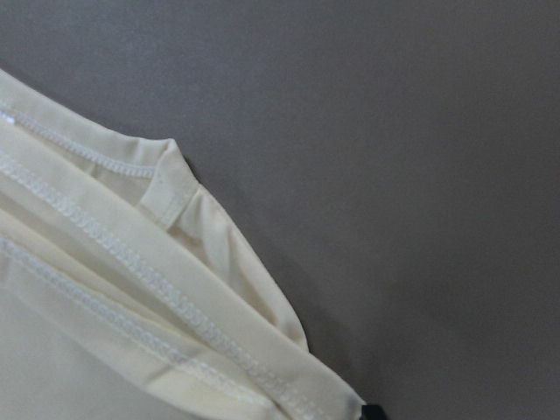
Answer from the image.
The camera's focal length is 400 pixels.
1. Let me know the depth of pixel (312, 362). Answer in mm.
149
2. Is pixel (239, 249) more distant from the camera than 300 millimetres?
No.
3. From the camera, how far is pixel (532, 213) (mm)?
160
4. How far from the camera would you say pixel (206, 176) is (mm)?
169
